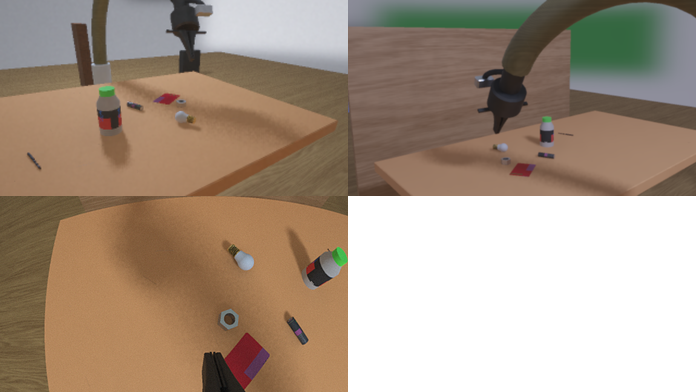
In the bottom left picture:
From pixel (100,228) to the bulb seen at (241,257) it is 256 mm.
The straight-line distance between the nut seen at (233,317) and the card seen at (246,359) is 64 mm.
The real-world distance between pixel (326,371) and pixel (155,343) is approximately 308 mm.
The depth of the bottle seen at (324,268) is 213 mm.
